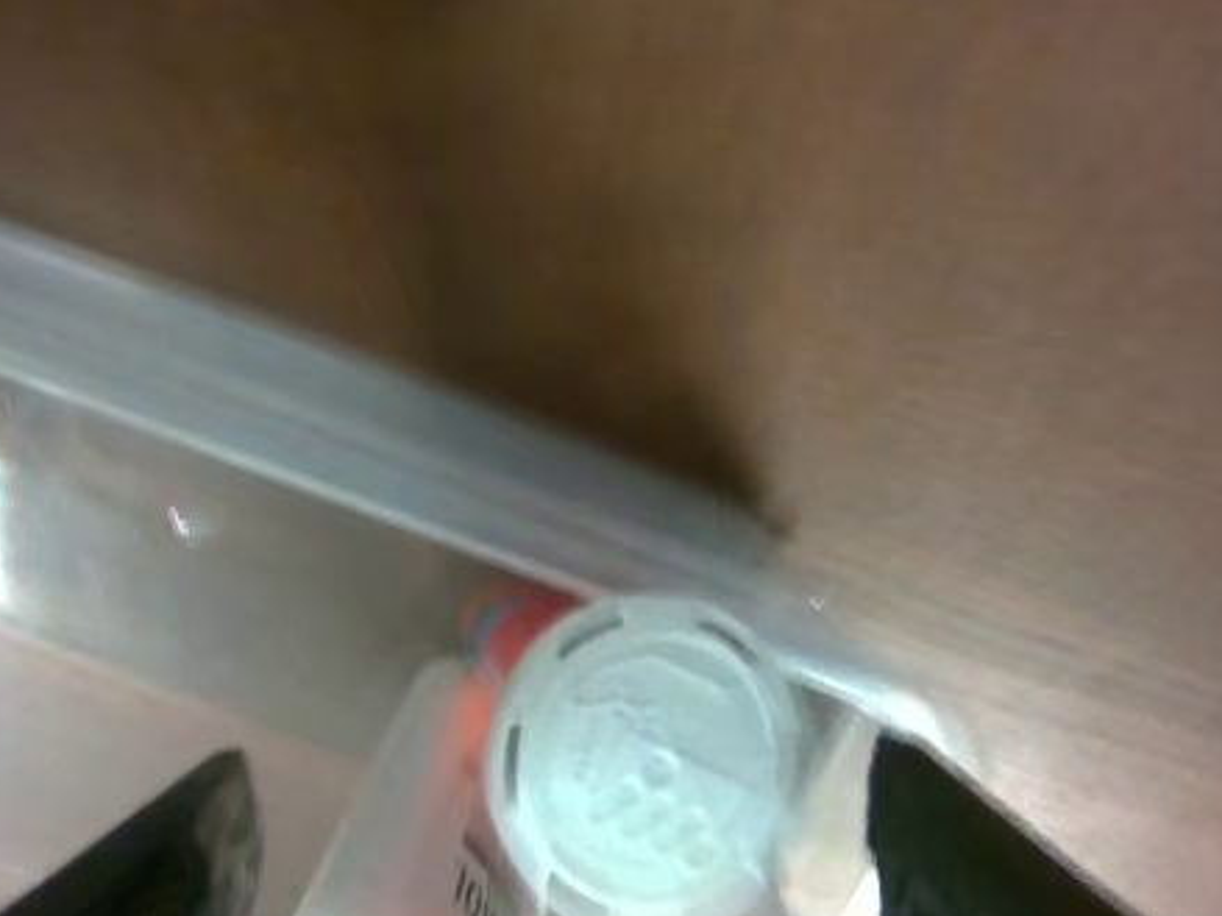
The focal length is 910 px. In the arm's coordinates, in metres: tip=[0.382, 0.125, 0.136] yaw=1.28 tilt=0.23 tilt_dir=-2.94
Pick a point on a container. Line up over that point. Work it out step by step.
Container: pixel (79, 538)
Going straight down, the gripper lands at: (554, 653)
Offset right in the picture ≈ -0.144 m
Offset up in the picture ≈ -0.022 m (measured parallel to the ground, though from here the point appears above the landing spot)
Picture right, in the arm's axes = (cos(yaw), sin(yaw)) = (cos(1.28), sin(1.28)) = (0.287, 0.958)
Picture up, in the arm's axes = (-sin(yaw), cos(yaw)) = (-0.958, 0.287)
Move = offset right × picture right + offset up × picture up = -0.144 × (0.287, 0.958) + (-0.022) × (-0.958, 0.287) = (-0.020, -0.144) m
New position = tip + move = (0.382, 0.125) + (-0.020, -0.144) = (0.362, -0.019) m
Length of the move = √((-0.020)² + (-0.144)²) = 0.145 m
Lined up before the move (within 0.02 m)? 0.145 ≥ 0.02, so no
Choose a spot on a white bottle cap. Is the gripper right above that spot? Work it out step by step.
White bottle cap: pixel (641, 769)
Going straight down, the gripper lands at: (554, 653)
Offset right in the picture ≈ 0.013 m
Offset up in the picture ≈ -0.016 m
Picture right, in the arm's axes = (cos(yaw), sin(yaw)) = (cos(1.28), sin(1.28)) = (0.287, 0.958)
Picture up, in the arm's axes = (-sin(yaw), cos(yaw)) = (-0.958, 0.287)
Move = offset right × picture right + offset up × picture up = 0.013 × (0.287, 0.958) + (-0.016) × (-0.958, 0.287) = (0.019, 0.008) m
New position = tip + move = (0.382, 0.125) + (0.019, 0.008) = (0.401, 0.133) m
Length of the move = √(0.019² + 0.008²) = 0.021 m
Lined up (within 0.02 m)? 0.021 ≥ 0.02, so no
